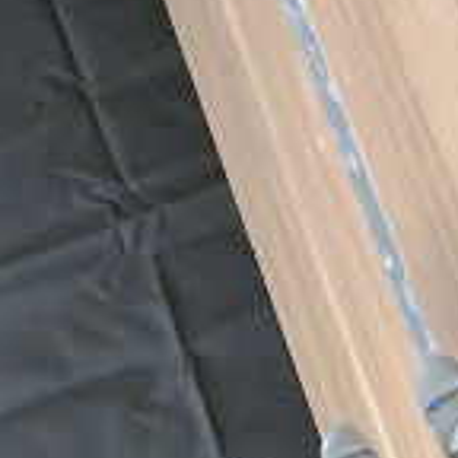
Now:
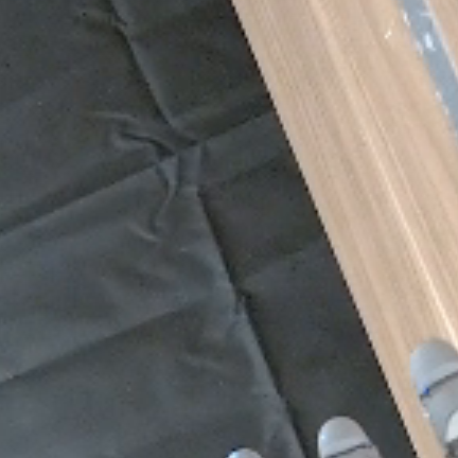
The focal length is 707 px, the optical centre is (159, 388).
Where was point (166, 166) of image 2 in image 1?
[123, 228]
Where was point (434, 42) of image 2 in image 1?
[357, 163]
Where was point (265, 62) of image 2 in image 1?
[218, 137]
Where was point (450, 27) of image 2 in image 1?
[370, 153]
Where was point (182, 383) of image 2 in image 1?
[129, 438]
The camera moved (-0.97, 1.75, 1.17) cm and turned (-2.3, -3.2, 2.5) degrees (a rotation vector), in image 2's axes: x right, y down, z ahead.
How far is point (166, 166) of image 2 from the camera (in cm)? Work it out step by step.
Same point in image 1: (123, 228)
Lens distortion: small, but non-square pixels can throw off triangulation
Depth by eye: about 56.6 cm
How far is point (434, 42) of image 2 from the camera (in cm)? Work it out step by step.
Same point in image 1: (357, 163)
Lens distortion: small, but non-square pixels can throw off triangulation
Depth by eye: about 23.9 cm
